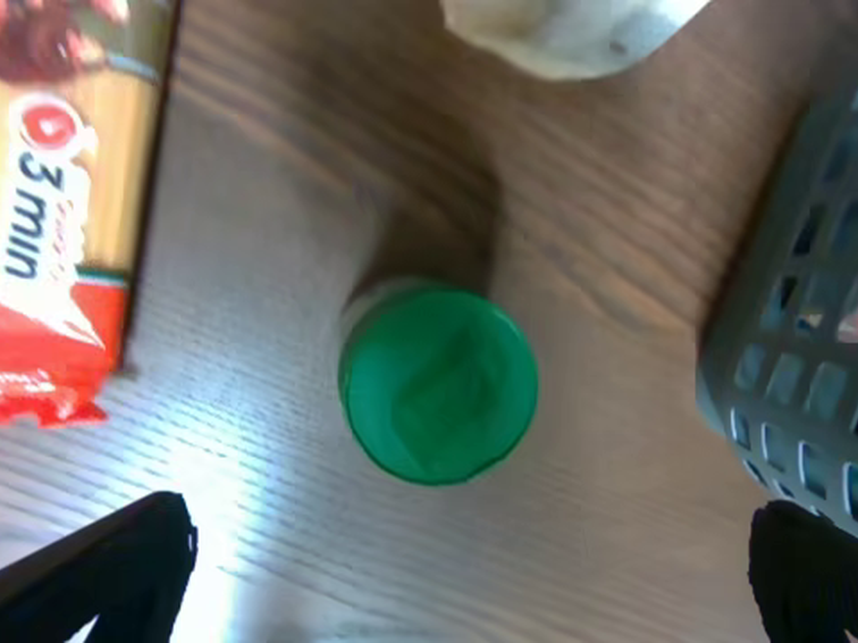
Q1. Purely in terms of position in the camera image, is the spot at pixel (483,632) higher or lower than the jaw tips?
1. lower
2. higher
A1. 1

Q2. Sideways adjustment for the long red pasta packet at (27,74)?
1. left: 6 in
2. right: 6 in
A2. 1

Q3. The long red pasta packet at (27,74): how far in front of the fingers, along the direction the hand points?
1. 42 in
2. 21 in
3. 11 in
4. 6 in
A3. 4

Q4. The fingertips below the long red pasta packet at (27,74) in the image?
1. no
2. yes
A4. 2

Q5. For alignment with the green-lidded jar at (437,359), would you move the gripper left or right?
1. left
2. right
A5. 1

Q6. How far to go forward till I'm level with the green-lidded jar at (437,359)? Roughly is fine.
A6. 4 in

